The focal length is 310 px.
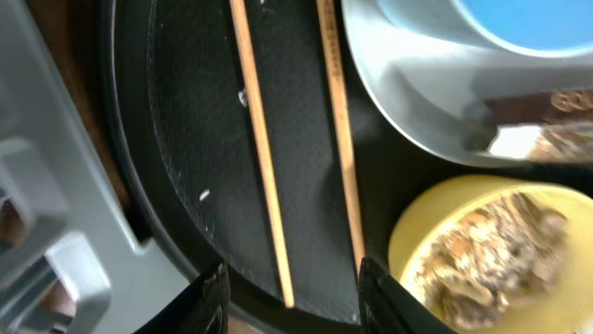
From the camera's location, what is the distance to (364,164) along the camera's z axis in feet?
0.614

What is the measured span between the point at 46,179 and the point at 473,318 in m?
0.241

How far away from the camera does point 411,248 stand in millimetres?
165

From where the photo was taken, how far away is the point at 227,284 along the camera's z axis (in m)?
0.094

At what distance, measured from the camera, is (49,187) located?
0.117 meters

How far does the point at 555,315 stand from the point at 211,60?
24.7cm

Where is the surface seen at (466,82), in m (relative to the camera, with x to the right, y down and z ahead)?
(0.097, -0.048, 0.173)

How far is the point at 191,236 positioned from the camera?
0.610ft

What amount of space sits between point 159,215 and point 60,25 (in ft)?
0.348

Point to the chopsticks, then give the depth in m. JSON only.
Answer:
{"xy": [262, 158], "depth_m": 0.180}

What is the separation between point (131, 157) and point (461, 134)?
7.35 inches

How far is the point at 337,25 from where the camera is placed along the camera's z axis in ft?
0.521

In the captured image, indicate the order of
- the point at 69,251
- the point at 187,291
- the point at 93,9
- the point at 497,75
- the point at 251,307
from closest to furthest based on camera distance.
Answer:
the point at 187,291 → the point at 69,251 → the point at 93,9 → the point at 497,75 → the point at 251,307

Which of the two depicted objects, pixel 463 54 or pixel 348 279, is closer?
pixel 463 54

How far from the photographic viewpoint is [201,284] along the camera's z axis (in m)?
0.075

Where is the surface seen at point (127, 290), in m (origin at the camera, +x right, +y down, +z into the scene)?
(-0.079, 0.058, 0.143)

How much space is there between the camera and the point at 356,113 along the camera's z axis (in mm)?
176

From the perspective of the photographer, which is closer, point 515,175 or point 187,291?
point 187,291
